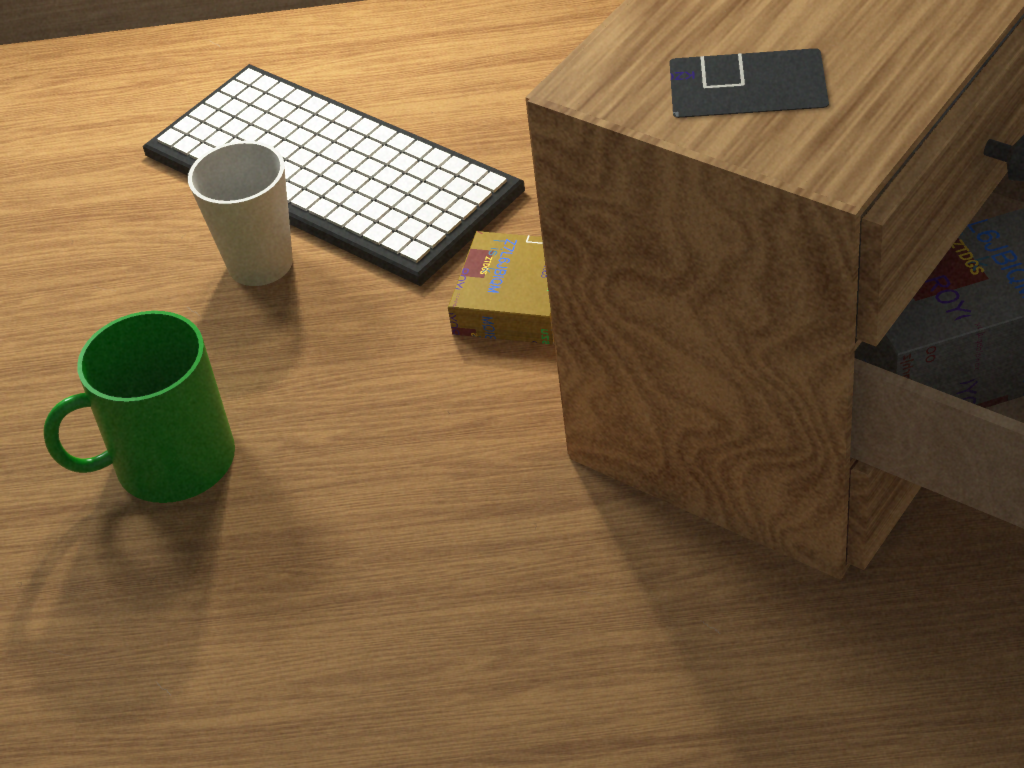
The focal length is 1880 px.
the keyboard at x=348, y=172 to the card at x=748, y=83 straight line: 0.51 meters.
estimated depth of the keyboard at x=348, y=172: 1.50 meters.
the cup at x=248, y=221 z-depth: 1.38 meters.
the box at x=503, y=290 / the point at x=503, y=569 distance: 0.24 meters.
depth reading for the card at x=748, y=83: 1.06 meters.
